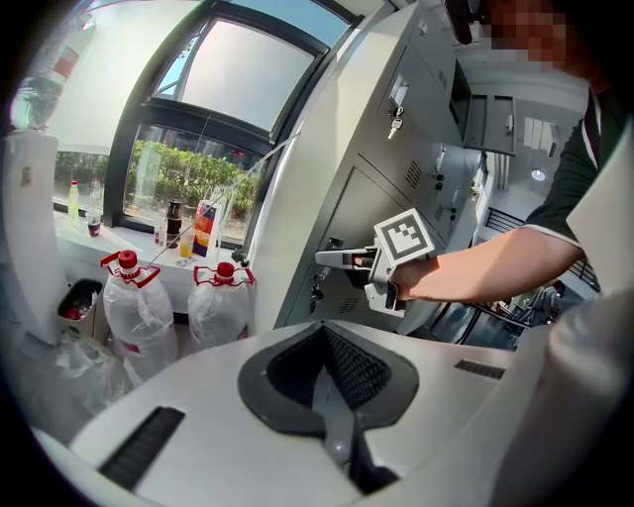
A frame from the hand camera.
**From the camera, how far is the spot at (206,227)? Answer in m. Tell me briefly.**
Relative to the camera, the spot at (206,227) sits at a depth of 0.670 metres.

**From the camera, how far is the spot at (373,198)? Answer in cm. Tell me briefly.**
Relative to the camera, the spot at (373,198) sits at a depth of 33.0 centimetres.

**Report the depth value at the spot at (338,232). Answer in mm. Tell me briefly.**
The spot at (338,232) lies at roughly 325 millimetres from the camera.

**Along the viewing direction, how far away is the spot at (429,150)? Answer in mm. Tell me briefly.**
In camera coordinates, the spot at (429,150) has a depth of 349 millimetres.

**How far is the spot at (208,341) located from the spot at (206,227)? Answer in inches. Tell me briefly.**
A string stretched from the spot at (208,341) to the spot at (206,227) would measure 21.4 inches.

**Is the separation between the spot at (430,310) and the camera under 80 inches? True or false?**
True

